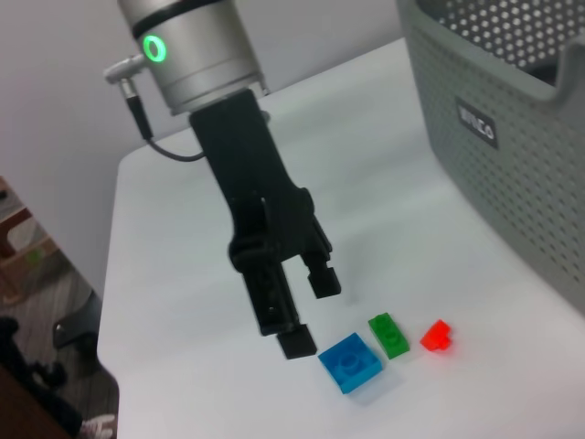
As far as I can tell, the spot at pixel (174, 49) is 11.3 inches from the camera.
The picture puts the spot at pixel (452, 390) at a depth of 13.4 inches.
The distance from the camera to the spot at pixel (192, 197) is 24.7 inches.
